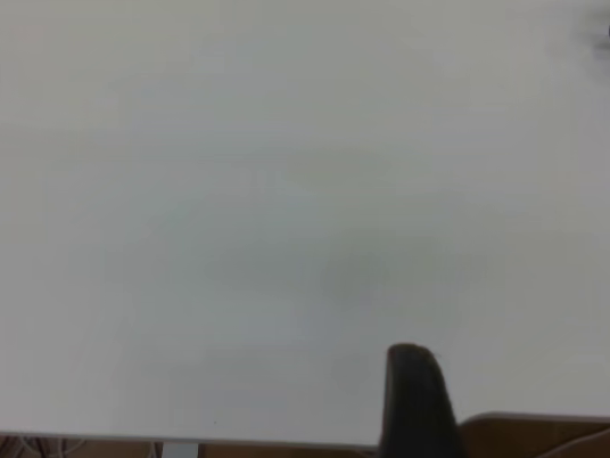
Depth estimate for the point at (196, 271), please. Answer in mm.

495

The point at (188, 400) — depth in mm?

452

Quick one: depth of the point at (194, 239) in mm?

506

At what distance from the camera does the point at (580, 321) appear in mm?

481

Calculate the distance from the point at (580, 321) to the point at (196, 271). Answer in mm.

268

Compute the depth of the point at (17, 31) in camera coordinates. Answer in mm.

594

Report the point-to-point distance between the point at (17, 31) and the point at (194, 239). Answer in mm.

255

Need the farther of the point at (381, 27) and the point at (96, 210) from the camera.

point at (381, 27)

